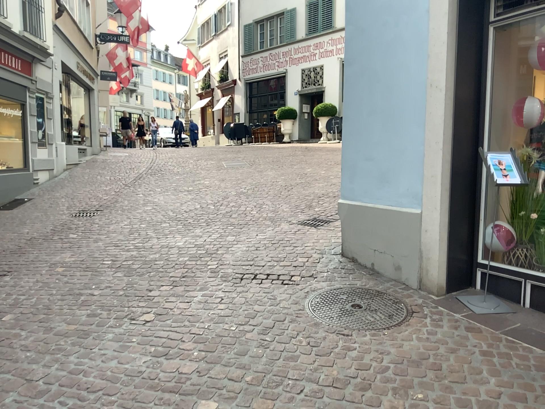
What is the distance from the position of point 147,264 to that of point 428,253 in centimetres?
263

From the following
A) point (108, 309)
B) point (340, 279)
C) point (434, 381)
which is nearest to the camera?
point (434, 381)

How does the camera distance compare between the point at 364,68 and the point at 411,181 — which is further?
the point at 364,68

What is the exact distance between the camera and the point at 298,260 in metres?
4.36

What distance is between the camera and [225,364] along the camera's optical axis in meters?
2.57

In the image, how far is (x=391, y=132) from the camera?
3740 millimetres

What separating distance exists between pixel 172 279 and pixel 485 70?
3080mm

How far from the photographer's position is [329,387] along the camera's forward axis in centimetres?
230

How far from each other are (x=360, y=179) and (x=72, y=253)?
3.21 m

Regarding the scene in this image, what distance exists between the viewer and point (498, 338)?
2.74 metres

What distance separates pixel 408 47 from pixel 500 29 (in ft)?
2.43

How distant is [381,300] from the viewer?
11.2 feet

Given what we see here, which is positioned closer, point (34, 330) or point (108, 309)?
point (34, 330)

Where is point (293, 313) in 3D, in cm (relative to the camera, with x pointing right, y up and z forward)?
(18, -77, 323)

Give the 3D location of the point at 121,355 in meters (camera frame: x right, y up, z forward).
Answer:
(-0.88, -0.91, 2.71)

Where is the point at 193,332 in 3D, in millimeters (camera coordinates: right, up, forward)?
(-490, -841, 2984)

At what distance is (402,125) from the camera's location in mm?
3621

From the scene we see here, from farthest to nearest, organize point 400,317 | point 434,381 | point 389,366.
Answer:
point 400,317
point 389,366
point 434,381

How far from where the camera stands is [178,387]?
2.35 meters

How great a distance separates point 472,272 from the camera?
3668mm

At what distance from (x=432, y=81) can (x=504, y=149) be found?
3.49 ft

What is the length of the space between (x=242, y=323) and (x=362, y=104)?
218cm

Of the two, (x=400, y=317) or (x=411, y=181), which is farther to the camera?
(x=411, y=181)
